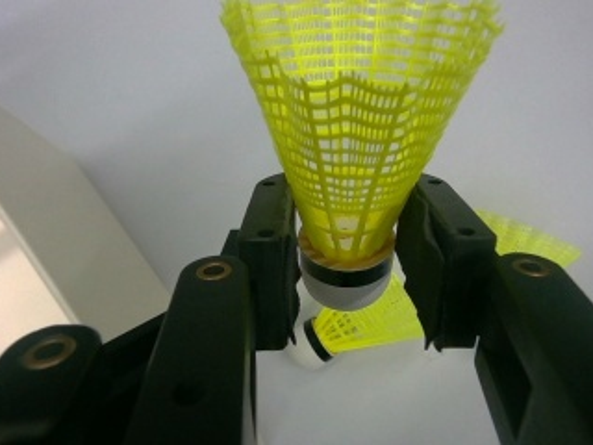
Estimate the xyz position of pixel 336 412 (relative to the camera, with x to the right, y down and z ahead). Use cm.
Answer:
(2.5, 11.8, 24.9)

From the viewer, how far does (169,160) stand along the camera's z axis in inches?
10.37

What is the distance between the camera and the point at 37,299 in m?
0.243

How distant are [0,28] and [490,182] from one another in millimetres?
340

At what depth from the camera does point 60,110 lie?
26.4cm

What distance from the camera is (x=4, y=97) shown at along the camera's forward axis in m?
0.263

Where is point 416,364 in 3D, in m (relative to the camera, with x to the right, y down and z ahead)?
(0.078, 0.092, 0.255)

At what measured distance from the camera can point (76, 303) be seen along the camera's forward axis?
0.367ft

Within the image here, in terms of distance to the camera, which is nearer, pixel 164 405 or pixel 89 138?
pixel 164 405

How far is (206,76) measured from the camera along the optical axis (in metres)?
0.272

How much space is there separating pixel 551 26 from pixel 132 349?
0.360 metres

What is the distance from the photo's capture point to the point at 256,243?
0.080 metres

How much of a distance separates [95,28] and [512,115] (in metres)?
0.294

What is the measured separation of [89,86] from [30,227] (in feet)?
0.603

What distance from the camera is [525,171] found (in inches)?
10.91

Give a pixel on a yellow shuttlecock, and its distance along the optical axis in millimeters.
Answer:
(358, 119), 65 millimeters

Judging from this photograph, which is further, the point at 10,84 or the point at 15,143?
the point at 10,84

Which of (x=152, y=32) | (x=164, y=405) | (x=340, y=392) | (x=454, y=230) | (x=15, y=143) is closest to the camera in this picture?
(x=164, y=405)
